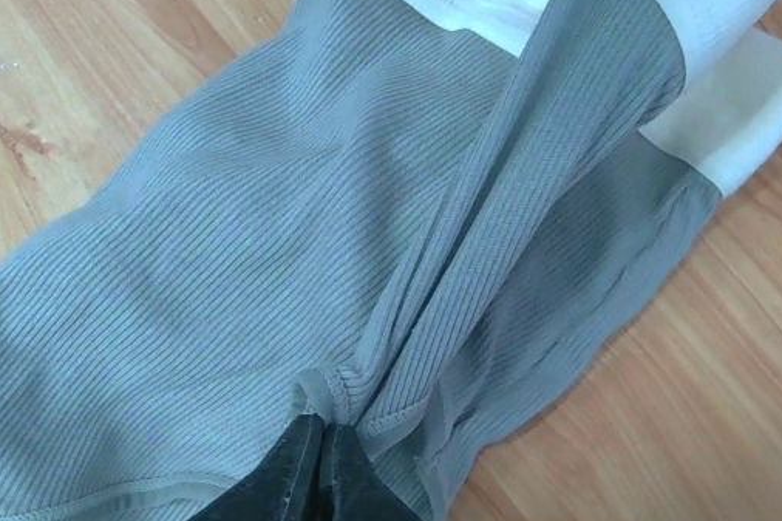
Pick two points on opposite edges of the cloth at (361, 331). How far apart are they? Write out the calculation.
Real size ≈ 12.6 cm
Edge pixels: (167, 115), (474, 457)
Apparent size = √((474 - 167)² + (457 - 115)²) = 460 px
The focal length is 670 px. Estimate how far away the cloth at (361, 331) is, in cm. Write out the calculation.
Depth = focal length × real size / apparent size = 670 × 12.6 / 460 = 18.4 cm
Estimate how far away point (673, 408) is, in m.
0.177
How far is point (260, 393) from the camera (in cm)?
17.4
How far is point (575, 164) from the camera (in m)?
0.144
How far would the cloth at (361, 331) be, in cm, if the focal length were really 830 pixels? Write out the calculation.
Depth = focal length × real size / apparent size = 830 × 12.6 / 460 = 22.7 cm
